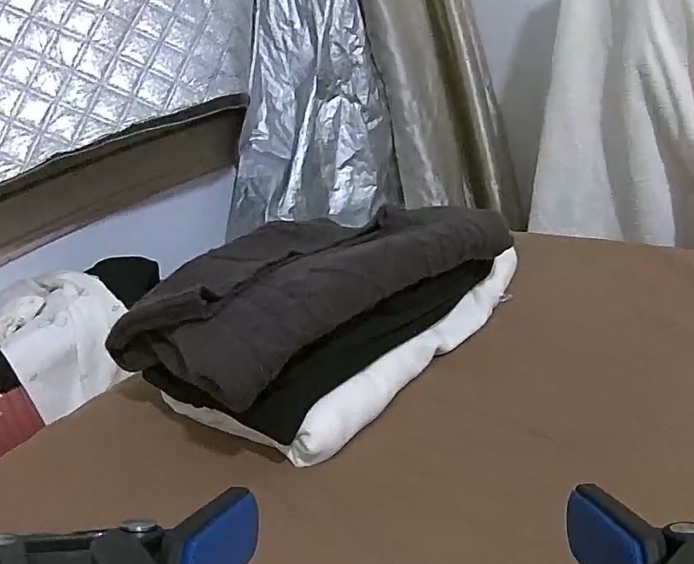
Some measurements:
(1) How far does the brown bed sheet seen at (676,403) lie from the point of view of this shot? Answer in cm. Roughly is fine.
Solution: approximately 54 centimeters
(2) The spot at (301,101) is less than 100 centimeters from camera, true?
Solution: no
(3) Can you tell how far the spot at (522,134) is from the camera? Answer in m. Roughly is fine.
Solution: approximately 1.56 meters
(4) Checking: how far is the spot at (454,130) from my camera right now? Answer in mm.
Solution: approximately 1548 millimeters
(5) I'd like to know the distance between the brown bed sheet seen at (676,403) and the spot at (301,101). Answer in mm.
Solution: approximately 1120 millimeters
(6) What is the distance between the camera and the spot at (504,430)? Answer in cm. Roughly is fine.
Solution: approximately 58 centimeters
